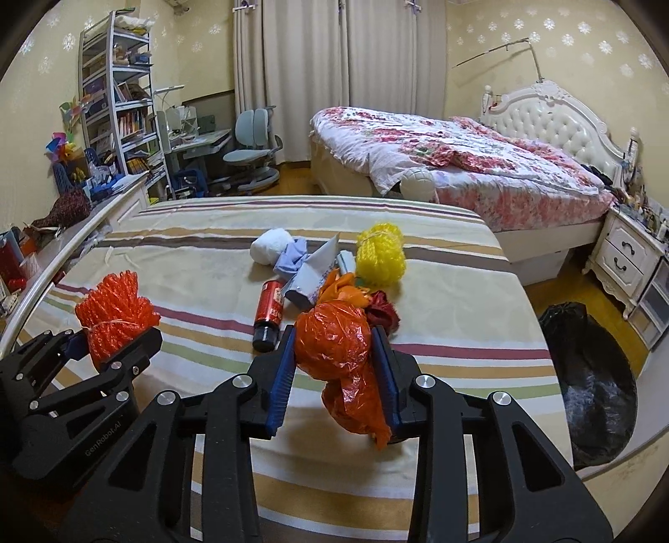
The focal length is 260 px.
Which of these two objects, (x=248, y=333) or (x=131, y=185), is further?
(x=131, y=185)

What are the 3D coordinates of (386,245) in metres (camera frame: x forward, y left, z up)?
(0.251, -0.050, 0.024)

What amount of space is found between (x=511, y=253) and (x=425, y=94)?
8.655 feet

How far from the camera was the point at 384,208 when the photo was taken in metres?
0.425

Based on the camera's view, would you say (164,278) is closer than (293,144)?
Yes

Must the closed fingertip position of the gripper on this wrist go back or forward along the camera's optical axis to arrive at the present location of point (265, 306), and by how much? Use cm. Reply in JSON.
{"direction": "forward", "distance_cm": 9.2}

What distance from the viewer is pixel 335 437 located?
5.82 inches

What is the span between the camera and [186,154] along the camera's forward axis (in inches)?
67.32

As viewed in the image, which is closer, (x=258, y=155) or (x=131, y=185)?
(x=131, y=185)

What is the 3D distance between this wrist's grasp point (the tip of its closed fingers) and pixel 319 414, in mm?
75

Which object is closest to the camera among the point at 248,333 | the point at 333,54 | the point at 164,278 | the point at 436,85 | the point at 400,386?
the point at 400,386

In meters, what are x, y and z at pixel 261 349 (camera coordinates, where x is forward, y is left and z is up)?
(0.201, 0.062, -0.066)

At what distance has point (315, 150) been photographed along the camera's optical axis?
200.9 cm

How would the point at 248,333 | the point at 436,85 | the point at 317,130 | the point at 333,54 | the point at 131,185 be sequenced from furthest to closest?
the point at 436,85 > the point at 333,54 > the point at 317,130 > the point at 131,185 > the point at 248,333

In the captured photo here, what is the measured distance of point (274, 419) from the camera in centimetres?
6.5

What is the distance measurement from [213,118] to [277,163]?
0.951 metres

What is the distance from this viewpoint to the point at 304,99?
232.9 centimetres

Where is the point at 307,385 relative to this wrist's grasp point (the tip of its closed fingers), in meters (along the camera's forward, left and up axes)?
(0.051, 0.022, -0.051)

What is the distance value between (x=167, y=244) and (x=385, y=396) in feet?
1.351

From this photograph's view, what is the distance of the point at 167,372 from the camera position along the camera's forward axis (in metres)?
0.180

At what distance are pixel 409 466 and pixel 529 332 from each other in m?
0.187

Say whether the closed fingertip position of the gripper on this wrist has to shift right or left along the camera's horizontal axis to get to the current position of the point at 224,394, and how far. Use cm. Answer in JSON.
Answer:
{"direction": "left", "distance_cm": 3.4}

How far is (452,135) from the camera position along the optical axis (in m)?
1.241

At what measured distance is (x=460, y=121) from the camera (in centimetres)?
198.9

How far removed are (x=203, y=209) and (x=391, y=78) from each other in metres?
2.927

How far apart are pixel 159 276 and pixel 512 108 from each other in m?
3.023

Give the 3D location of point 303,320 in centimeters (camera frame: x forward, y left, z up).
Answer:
(11.7, 1.5, -2.4)
